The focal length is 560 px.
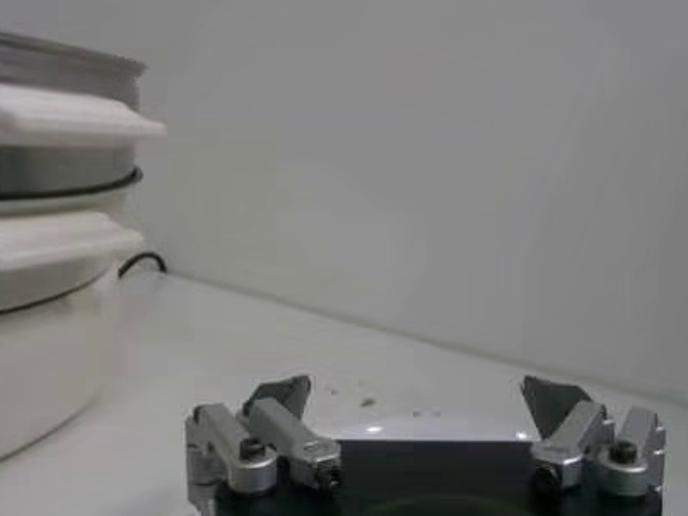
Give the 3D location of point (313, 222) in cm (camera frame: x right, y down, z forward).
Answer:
(-3.1, -3.7, 59.2)

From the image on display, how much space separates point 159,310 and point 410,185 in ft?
0.891

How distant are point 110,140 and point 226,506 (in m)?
0.204

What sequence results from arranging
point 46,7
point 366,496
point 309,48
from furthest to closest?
point 46,7 → point 309,48 → point 366,496

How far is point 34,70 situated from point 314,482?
0.232 m

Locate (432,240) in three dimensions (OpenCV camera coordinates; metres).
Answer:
(0.089, -0.018, 0.551)

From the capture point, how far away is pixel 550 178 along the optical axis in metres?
0.502

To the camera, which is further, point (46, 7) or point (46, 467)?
point (46, 7)

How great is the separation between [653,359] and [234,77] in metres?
0.503

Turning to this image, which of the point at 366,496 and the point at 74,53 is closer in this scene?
the point at 366,496

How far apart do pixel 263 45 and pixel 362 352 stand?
327 mm

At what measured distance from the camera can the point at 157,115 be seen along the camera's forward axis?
63.4 cm

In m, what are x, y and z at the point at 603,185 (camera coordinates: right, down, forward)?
(0.235, -0.066, 0.486)

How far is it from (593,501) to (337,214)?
46.2cm

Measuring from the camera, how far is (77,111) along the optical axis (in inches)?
10.27

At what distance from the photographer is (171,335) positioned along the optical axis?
50.4cm

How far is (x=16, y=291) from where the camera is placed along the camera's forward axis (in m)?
0.293

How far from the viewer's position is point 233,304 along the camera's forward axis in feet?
1.938

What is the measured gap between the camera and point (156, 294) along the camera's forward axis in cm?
59.4

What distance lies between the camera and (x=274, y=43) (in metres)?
0.576

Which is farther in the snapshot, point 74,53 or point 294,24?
point 294,24

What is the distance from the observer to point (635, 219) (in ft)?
1.581

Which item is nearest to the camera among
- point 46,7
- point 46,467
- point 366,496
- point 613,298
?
point 366,496
